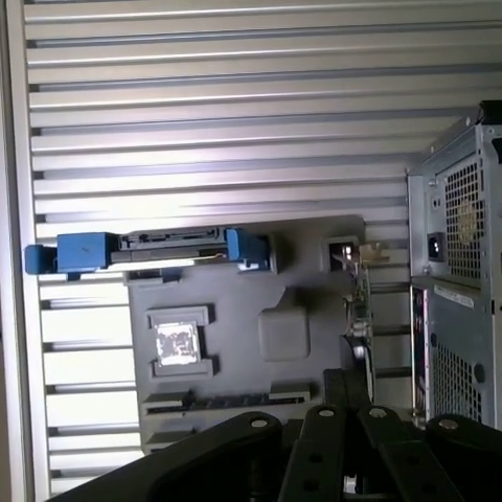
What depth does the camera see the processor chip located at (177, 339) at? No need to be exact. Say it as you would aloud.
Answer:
Thirty-six centimetres.
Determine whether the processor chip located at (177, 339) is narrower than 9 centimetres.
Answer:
Yep.
